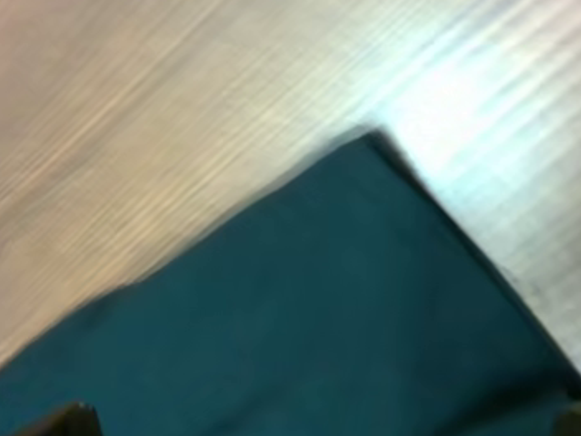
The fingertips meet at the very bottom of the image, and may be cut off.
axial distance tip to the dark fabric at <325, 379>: 5.8in
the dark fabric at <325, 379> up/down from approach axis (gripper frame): 4.4in down
